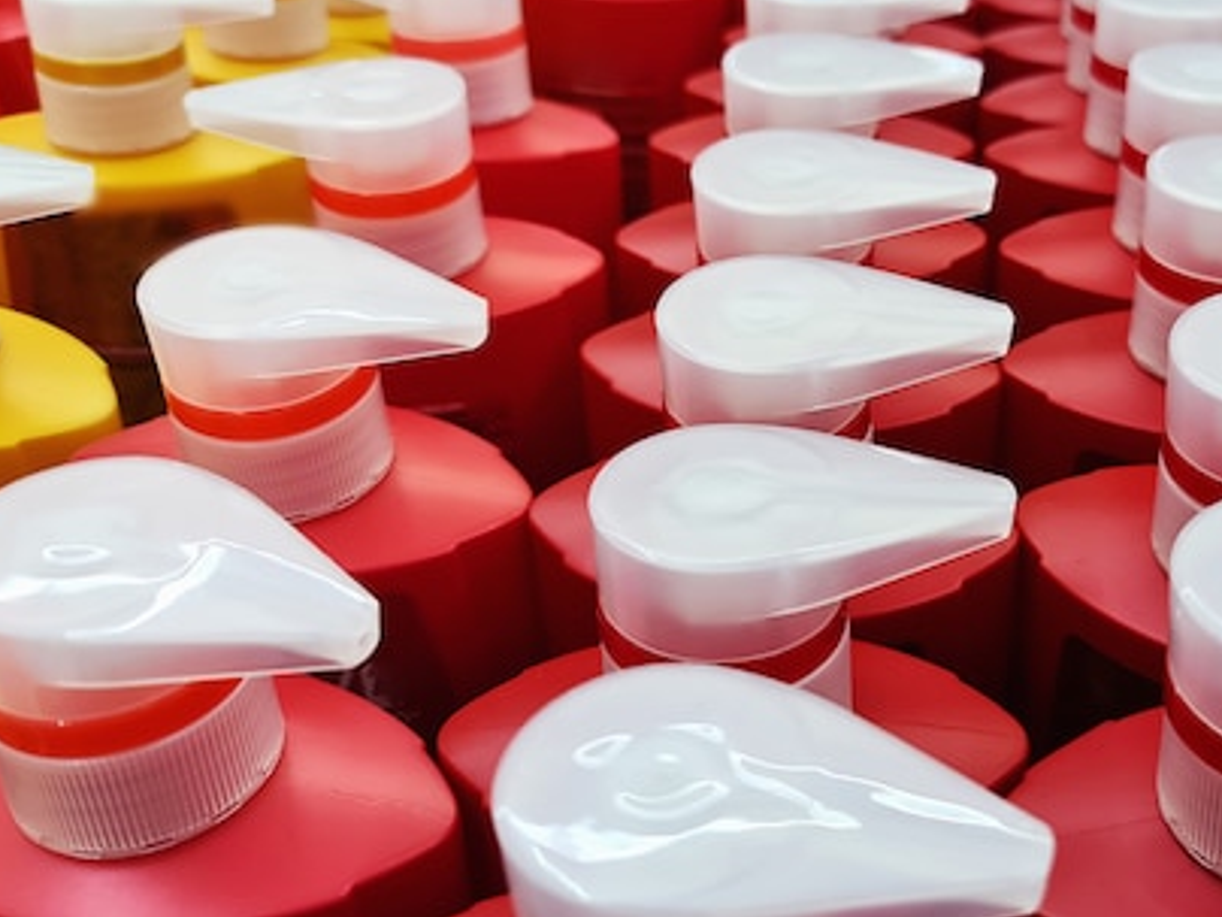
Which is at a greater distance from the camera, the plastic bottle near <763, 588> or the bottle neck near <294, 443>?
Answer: The bottle neck is the more distant one.
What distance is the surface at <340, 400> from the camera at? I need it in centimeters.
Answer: 36.9 cm, roughly.
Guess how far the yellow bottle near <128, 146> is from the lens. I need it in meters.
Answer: It's about 0.442 m away.
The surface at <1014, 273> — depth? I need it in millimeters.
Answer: It's roughly 441 mm from the lens.
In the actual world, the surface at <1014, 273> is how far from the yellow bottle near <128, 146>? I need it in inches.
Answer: Best guess: 6.5 in.
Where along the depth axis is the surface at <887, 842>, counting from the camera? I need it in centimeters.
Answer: About 27.7 cm.
